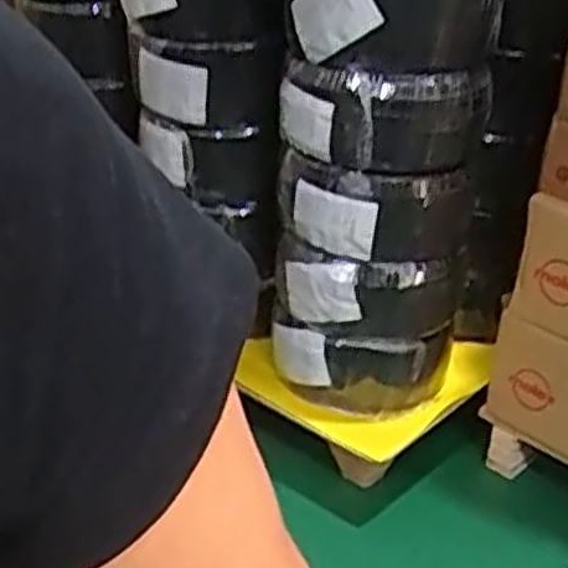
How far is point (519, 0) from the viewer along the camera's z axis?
180.9cm

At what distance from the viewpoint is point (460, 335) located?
190.8 cm

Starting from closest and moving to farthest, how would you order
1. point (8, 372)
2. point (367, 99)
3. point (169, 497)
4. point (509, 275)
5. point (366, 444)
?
1. point (8, 372)
2. point (169, 497)
3. point (367, 99)
4. point (366, 444)
5. point (509, 275)

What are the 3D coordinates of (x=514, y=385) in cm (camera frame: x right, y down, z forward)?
(42.0, 18.5, 173.5)

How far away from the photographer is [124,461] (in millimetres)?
241

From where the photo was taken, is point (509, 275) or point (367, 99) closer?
point (367, 99)

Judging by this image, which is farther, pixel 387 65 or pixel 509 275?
pixel 509 275

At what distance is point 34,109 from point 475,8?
1494 mm

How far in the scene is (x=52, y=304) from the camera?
217 mm

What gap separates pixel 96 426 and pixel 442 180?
55.33 inches

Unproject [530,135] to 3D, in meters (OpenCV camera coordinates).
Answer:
(0.469, -0.281, 1.847)

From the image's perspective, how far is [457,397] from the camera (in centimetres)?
173.6

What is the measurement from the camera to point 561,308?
1625 mm

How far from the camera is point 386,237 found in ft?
5.124

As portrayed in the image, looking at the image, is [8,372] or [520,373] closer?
[8,372]

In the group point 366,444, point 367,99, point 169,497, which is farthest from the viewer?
point 366,444

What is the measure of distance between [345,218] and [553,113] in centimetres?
44.5

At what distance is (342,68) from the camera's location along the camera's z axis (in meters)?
1.543

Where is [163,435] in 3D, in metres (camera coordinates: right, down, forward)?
(-0.032, 0.040, 0.251)

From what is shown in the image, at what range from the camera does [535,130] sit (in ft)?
5.947

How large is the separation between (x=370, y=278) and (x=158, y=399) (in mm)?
1372

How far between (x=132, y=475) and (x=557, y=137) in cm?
153.2

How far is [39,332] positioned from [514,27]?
5.861 feet
